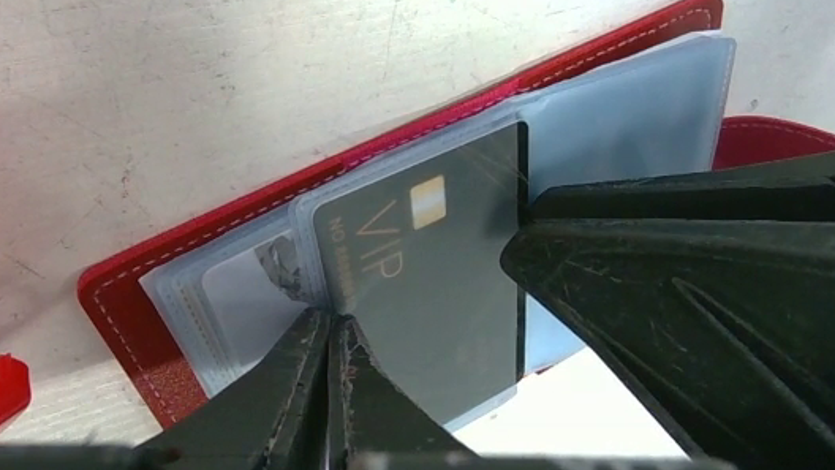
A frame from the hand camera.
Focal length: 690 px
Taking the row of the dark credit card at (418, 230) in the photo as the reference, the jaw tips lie below it.
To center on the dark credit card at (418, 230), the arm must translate right.
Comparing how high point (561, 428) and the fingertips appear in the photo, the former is lower.
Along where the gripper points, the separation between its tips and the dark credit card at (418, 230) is 17 mm.
